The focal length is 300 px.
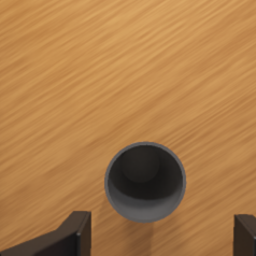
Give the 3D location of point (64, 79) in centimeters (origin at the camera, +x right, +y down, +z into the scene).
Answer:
(-7.3, -5.6, 35.2)

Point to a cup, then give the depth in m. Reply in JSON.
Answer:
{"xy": [145, 182], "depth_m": 0.357}

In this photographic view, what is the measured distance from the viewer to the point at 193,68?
353 mm

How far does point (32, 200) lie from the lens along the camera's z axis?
1.188 ft

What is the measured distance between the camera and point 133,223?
365mm

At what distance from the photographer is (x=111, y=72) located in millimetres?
352

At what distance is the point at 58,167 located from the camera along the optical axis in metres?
0.360

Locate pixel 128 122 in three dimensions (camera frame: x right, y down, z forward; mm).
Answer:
(1, -7, 357)

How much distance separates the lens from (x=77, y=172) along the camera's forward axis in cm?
36.0

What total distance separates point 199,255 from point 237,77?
0.220m

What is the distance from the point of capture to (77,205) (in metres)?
0.363

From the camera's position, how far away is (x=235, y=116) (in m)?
0.358
